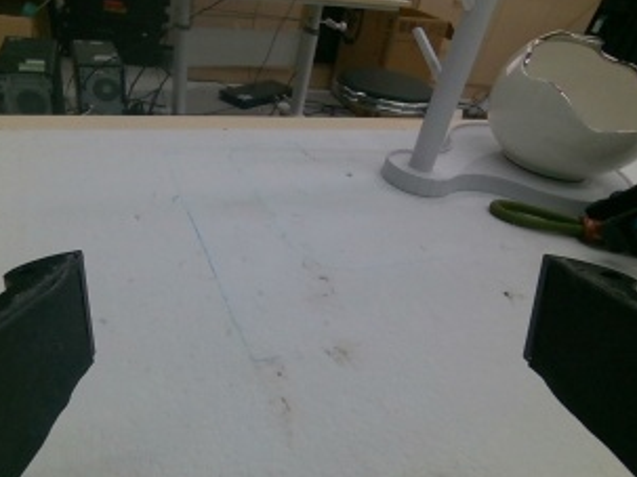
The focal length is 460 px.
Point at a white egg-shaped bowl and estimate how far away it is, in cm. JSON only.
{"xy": [568, 122], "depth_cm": 35.5}
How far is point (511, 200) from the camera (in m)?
0.39
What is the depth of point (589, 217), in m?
0.35
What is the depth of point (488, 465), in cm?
18.3
